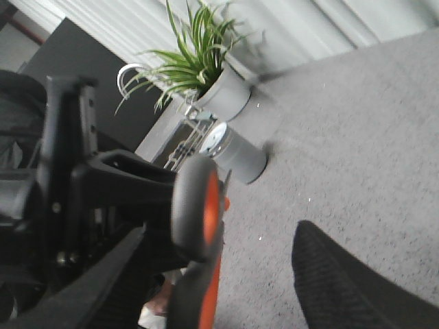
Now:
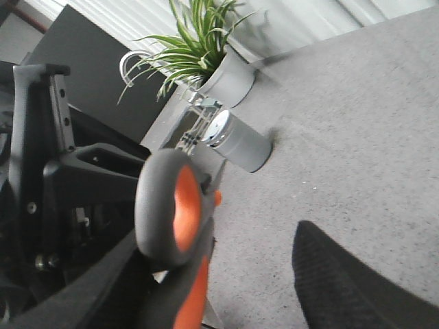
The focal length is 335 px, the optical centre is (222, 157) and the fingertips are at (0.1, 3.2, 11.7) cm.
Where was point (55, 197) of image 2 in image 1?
[84, 196]
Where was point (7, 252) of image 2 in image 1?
[33, 248]
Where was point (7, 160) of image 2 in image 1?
[32, 163]
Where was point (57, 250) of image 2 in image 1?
[78, 247]
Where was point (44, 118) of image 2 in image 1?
[72, 125]
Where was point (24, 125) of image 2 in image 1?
[56, 130]
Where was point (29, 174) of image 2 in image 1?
[56, 175]
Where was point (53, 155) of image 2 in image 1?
[80, 158]
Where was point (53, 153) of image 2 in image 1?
[79, 157]
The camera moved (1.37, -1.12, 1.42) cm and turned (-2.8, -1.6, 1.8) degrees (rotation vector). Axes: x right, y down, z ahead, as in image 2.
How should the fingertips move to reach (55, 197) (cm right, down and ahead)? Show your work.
Match in image 1: (84, 196)
Lens distortion: small
Without the rotation = (84, 196) rotated by (2.8, 1.6, -1.8) degrees = (96, 183)
Parallax in x = 96 - 55 = 41 px
Pixels from centre = 96 - 222 = -126 px
Depth = (focal length * move right - pixels from centre * move ahead) / parallax = (335 * 1.37 - (-126) * 1.42) / 41 = (458.95 - (-178.92)) / 41 = 637.87 / 41 = 15.6 cm
Right of the camera = (x - centre x) * depth / focal length = (55 - 222) * 15.6 / 335 = -7.8 cm
Down from the camera = (y - centre y) * depth / focal length = (197 - 157) * 15.6 / 335 = 1.9 cm
Offset = (right, down, depth) - fingertips = (-7.8, 1.9, 15.6) - (0.1, 3.2, 11.7) = (-7.9, -1.3, 3.9) cm
Between the fingers? no
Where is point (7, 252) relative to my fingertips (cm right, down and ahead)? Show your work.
Match in image 1: (33, 248)
Lens distortion: small
Without the rotation = (33, 248) rotated by (2.8, 1.6, -1.8) degrees = (50, 235)
Parallax in x = 50 - 7 = 43 px
Pixels from centre = 50 - 222 = -172 px
Depth = (focal length * move right - pixels from centre * move ahead) / parallax = (335 * 1.37 - (-172) * 1.42) / 43 = (458.95 - (-244.24)) / 43 = 703.19 / 43 = 16.4 cm
Right of the camera ≈ -10.4 cm
Down from the camera ≈ 4.6 cm
Offset = (right, down, depth) - fingertips = (-10.4, 4.6, 16.4) - (0.1, 3.2, 11.7) = (-10.5, 1.4, 4.7) cm
Between the fingers? no
